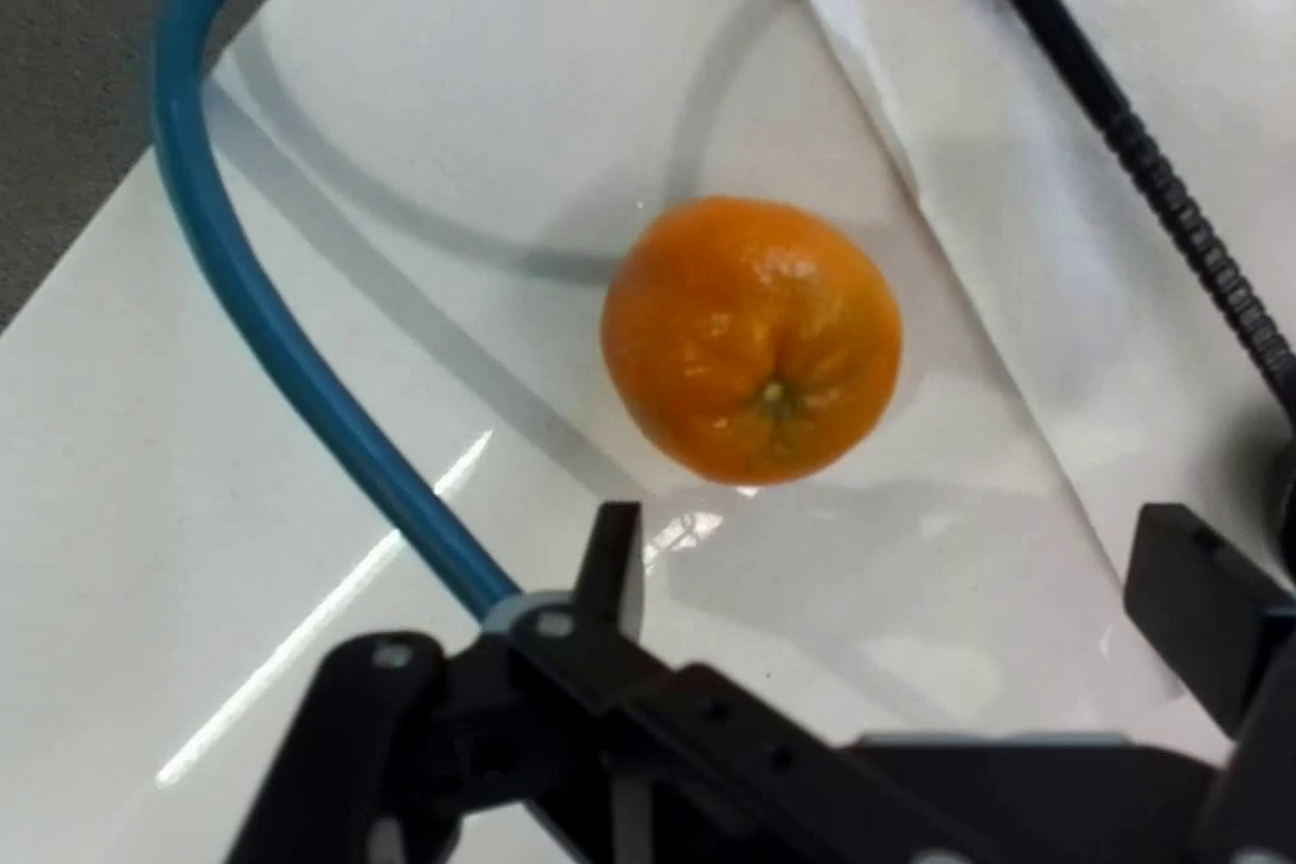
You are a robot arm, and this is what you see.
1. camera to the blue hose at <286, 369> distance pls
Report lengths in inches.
5.4 inches.
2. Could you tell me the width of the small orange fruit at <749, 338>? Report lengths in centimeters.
5.5 centimeters.
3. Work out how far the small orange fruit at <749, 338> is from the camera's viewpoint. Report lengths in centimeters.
15.4 centimeters.
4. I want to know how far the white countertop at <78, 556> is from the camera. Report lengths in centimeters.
19.8 centimeters.
